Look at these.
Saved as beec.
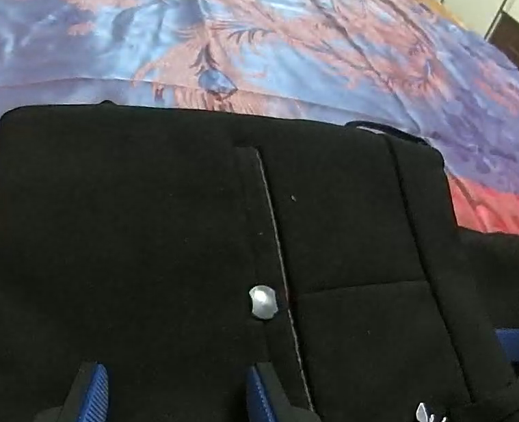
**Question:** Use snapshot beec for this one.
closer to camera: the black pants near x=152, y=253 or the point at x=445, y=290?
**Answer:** The black pants near x=152, y=253.

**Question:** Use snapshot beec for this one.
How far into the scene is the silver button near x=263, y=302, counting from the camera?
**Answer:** 14.1 centimeters.

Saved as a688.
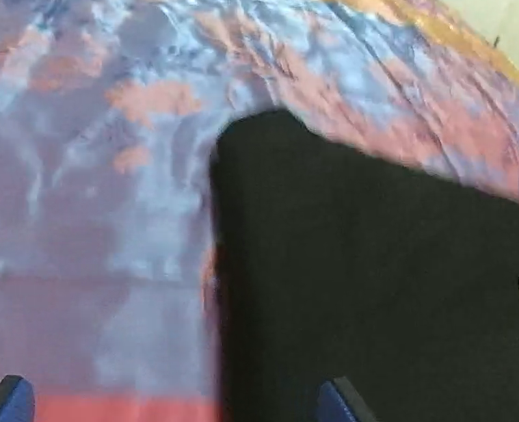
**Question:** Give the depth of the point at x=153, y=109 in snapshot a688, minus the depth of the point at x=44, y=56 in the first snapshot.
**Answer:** 4.5 centimeters.

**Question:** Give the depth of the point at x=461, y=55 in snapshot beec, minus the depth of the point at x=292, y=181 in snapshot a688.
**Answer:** 38.0 centimeters.

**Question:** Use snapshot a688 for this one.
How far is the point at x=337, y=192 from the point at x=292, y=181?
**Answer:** 3.1 centimeters.

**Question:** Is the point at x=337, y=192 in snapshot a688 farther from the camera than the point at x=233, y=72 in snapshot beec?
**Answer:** No.

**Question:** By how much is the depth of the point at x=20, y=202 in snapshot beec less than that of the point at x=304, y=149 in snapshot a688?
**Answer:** 15.5 centimeters.

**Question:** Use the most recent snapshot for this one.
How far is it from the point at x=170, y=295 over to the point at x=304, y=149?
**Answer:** 14.4 centimeters.

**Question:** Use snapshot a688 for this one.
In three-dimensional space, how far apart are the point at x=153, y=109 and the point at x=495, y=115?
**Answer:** 51.3 centimeters.

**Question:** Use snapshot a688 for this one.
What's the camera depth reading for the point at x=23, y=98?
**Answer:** 29.4 centimeters.

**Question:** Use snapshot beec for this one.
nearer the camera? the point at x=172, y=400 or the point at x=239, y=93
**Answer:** The point at x=172, y=400.

